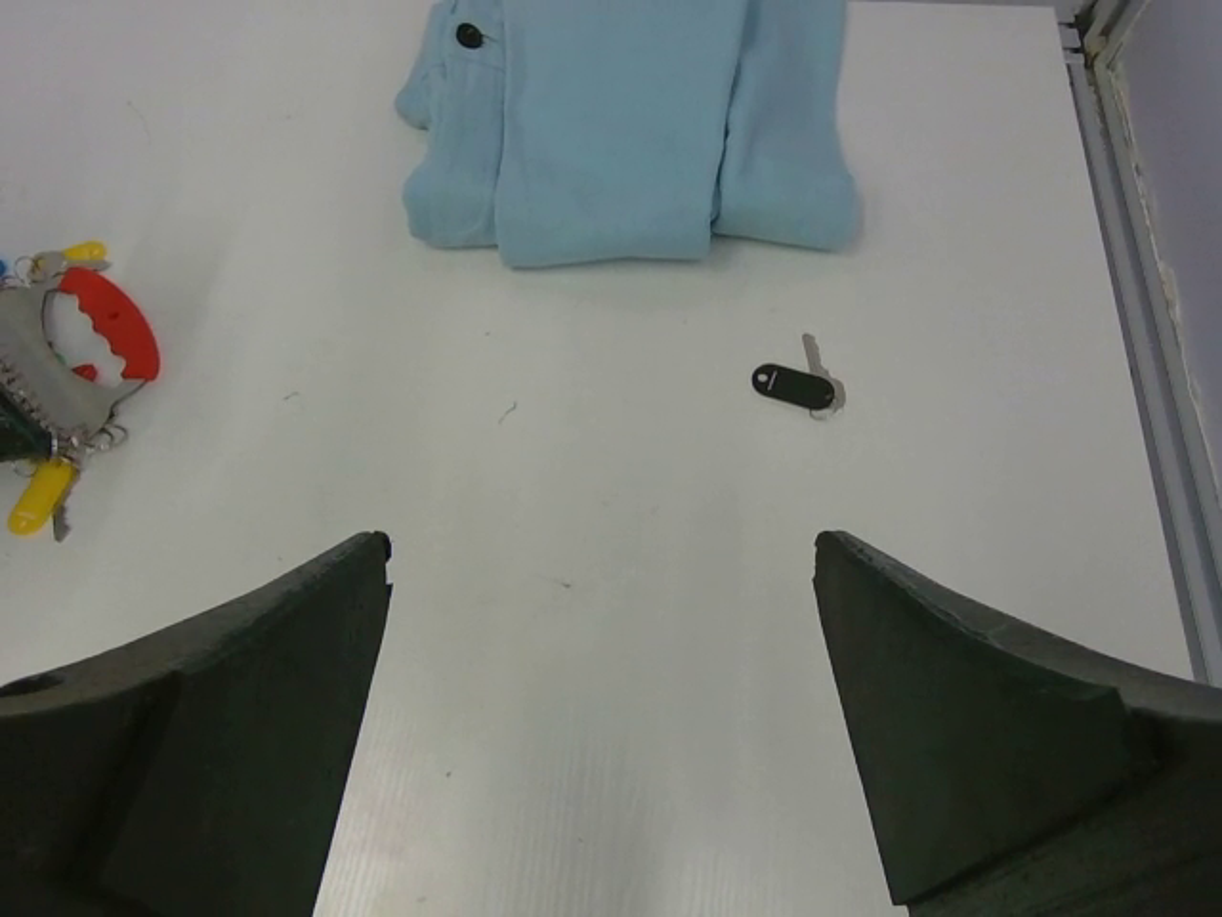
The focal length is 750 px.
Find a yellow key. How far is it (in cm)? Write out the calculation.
Pixel: (48, 488)
Edge pixels: (20, 534), (64, 461)
Size in pixels = sqrt((64 - 20)^2 + (534 - 461)^2) = 85 px
Actual size: about 4.7 cm
Depth = focal length * actual size / size in pixels = 750 * 4.7 / 85 = 41.5 cm
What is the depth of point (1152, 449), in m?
0.420
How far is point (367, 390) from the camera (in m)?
0.450
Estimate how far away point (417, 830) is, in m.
0.350
